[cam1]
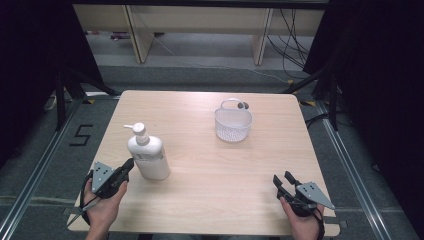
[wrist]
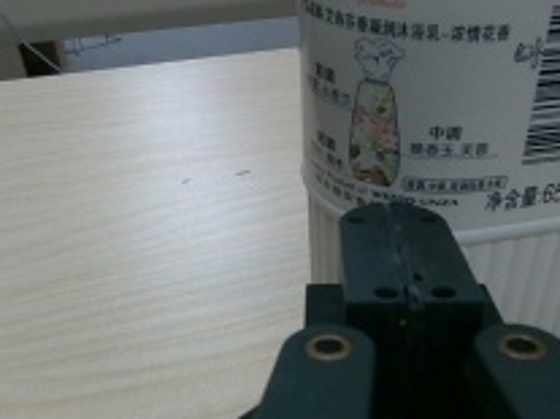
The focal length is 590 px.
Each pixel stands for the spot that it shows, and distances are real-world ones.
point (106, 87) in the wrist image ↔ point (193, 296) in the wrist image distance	266 mm
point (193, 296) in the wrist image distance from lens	268 mm
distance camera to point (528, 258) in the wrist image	115 mm
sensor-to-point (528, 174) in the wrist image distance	118 mm
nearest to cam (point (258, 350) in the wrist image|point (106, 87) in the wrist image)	Point (258, 350) in the wrist image
